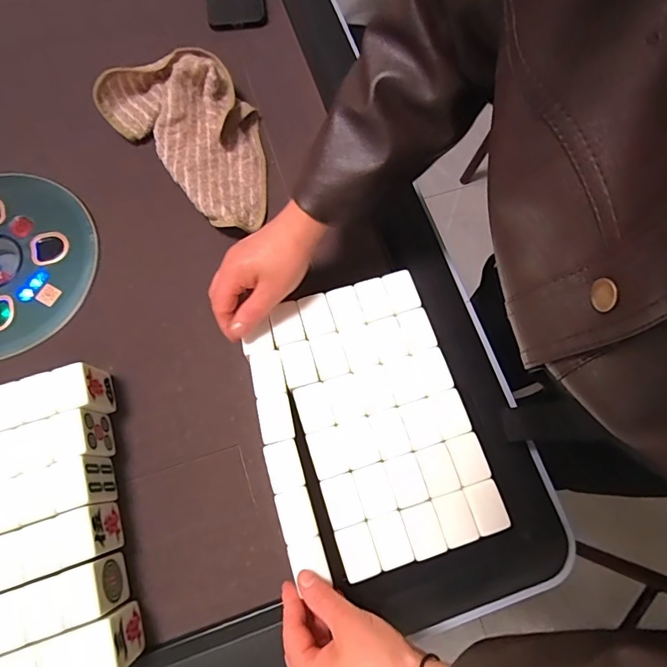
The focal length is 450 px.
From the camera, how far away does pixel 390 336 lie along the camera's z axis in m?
0.442

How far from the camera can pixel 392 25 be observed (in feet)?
1.102

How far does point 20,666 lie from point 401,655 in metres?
0.305

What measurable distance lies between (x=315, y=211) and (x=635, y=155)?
259 millimetres

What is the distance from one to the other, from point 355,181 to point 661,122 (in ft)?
0.794

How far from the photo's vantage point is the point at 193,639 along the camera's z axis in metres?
0.406

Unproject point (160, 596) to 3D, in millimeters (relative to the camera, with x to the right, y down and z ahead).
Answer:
(-162, 245, 418)

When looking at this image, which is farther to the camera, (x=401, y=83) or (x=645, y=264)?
(x=401, y=83)

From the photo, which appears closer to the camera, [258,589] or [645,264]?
[645,264]

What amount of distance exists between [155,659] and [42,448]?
0.213 metres

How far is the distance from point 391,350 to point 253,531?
22.3 centimetres

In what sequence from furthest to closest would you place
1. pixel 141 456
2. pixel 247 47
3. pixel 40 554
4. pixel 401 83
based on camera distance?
pixel 247 47 → pixel 141 456 → pixel 40 554 → pixel 401 83

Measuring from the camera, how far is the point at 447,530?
1.270ft

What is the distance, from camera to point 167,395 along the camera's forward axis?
47.7 cm

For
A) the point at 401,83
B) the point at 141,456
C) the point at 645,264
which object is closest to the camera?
the point at 645,264

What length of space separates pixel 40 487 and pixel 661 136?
49.0cm

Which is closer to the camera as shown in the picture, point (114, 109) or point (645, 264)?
point (645, 264)

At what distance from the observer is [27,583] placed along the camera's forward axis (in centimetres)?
37.5

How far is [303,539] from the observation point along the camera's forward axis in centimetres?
38.4

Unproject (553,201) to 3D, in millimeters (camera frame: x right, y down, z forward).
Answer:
(107, -64, 218)

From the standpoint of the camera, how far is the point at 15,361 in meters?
0.492

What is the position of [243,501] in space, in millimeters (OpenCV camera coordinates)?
(-90, 168, 449)

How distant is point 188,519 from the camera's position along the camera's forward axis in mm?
440
